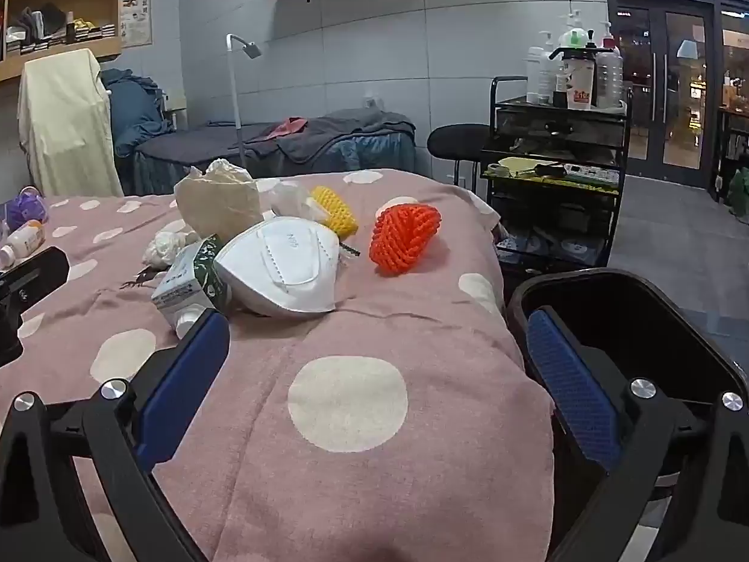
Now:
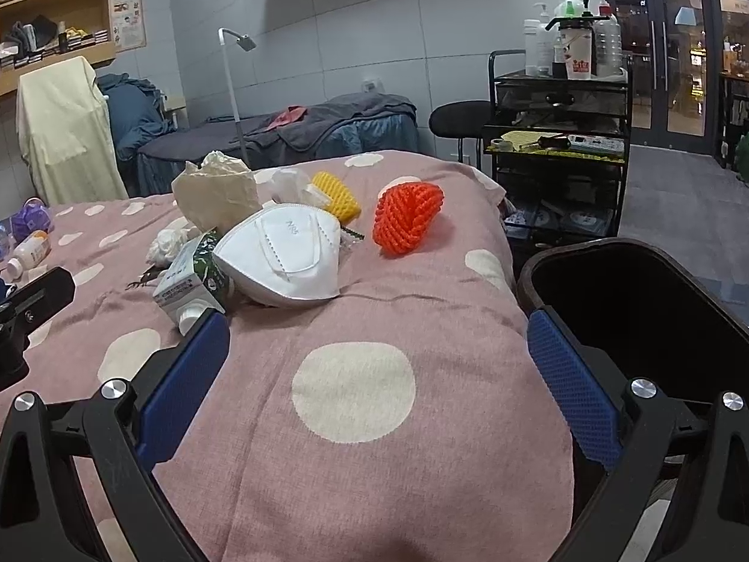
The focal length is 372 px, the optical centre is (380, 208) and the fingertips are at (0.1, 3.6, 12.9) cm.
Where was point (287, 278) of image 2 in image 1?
[287, 289]
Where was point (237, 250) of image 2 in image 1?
[238, 259]
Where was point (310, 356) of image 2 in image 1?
[305, 367]
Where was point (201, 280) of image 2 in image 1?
[201, 286]
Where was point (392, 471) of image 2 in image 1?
[382, 480]
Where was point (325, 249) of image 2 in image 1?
[324, 264]
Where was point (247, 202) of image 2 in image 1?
[248, 212]
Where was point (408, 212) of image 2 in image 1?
[406, 233]
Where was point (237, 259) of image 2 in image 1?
[237, 268]
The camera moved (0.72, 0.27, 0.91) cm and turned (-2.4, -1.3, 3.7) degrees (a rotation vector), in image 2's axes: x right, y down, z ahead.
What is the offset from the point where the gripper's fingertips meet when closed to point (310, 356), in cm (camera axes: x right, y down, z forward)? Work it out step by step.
Match in image 1: (305, 367)
Lens distortion: small
Without the rotation = (305, 367) rotated by (2.4, 1.3, -3.7) degrees = (325, 352)
Parallax in x = 325 − 310 = 15 px
Pixels from centre = 325 − 380 = -55 px
Depth = (focal length × move right − pixels from centre × move ahead) / parallax = (372 × 0.72 − (-55) × 0.91) / 15 = (267.84 − (-50.05)) / 15 = 317.89 / 15 = 21.2 cm
Right of the camera ≈ -4.3 cm
Down from the camera ≈ 9.1 cm
From the fingertips = (right, down, depth) − fingertips = (-4.3, 9.1, 21.2) − (0.1, 3.6, 12.9) = (-4.4, 5.5, 8.3) cm
Would the fingertips close on that exact spot? no
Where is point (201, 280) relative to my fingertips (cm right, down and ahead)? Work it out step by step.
Match in image 1: (201, 286)
Lens distortion: large, but it mostly cancels out here
Without the rotation = (201, 286) rotated by (2.4, 1.3, -3.7) degrees = (218, 280)
Parallax in x = 218 − 201 = 17 px
Pixels from centre = 218 − 380 = -162 px
Depth = (focal length × move right − pixels from centre × move ahead) / parallax = (372 × 0.72 − (-162) × 0.91) / 17 = (267.84 − (-147.42)) / 17 = 415.26 / 17 = 24.4 cm
Right of the camera ≈ -13.0 cm
Down from the camera ≈ 5.2 cm
From the fingertips = (right, down, depth) − fingertips = (-13.0, 5.2, 24.4) − (0.1, 3.6, 12.9) = (-13.1, 1.6, 11.5) cm
Would the fingertips close on that exact spot? no
